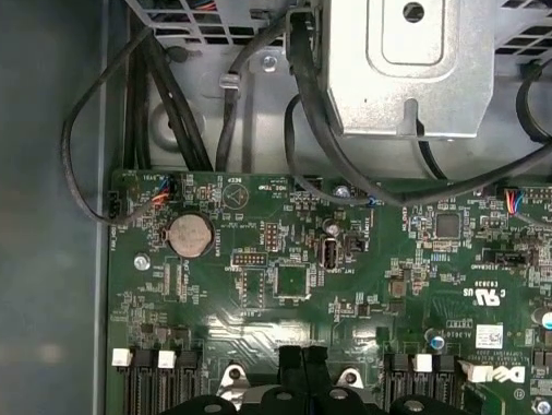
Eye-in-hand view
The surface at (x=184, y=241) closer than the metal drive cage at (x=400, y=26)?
Nope.
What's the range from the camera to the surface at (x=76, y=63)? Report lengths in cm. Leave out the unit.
17.3
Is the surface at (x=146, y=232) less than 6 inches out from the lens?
Nope.
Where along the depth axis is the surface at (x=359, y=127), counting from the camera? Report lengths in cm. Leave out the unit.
12.4
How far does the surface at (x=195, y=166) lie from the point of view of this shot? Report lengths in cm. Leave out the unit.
21.6
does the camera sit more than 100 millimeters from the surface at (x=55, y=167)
Yep.
